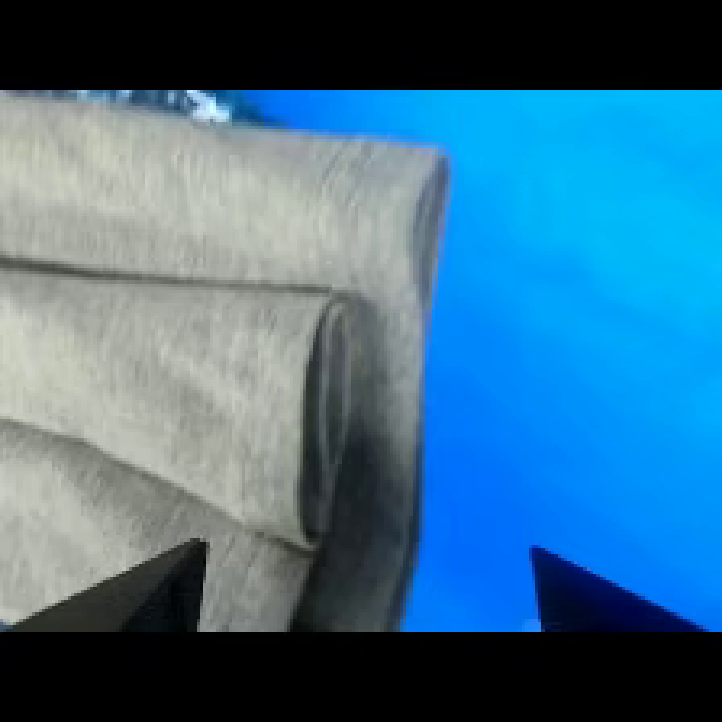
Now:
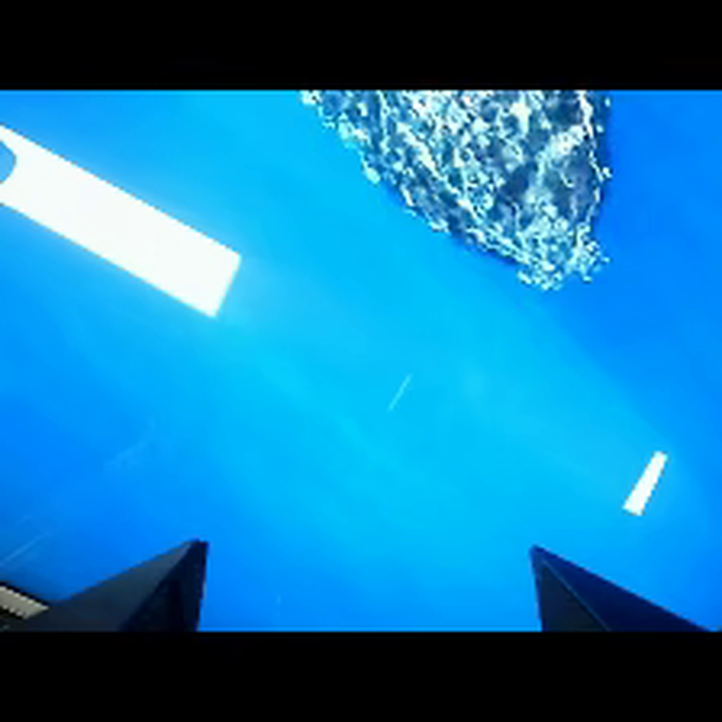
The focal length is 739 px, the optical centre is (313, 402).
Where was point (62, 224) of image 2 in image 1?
out of view
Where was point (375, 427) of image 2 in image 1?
out of view
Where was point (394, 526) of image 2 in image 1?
out of view
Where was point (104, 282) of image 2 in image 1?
out of view
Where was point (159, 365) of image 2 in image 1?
out of view
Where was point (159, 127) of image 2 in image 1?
out of view
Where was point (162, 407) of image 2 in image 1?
out of view
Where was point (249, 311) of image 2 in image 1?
out of view
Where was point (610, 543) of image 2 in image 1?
out of view
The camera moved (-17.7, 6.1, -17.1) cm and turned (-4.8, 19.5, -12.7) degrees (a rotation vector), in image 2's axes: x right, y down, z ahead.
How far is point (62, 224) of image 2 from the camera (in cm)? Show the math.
Same point in image 1: out of view, so can't triangulate
Depth ≈ 37.4 cm
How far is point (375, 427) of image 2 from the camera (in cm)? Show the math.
Same point in image 1: out of view, so can't triangulate
Depth ≈ 39.1 cm
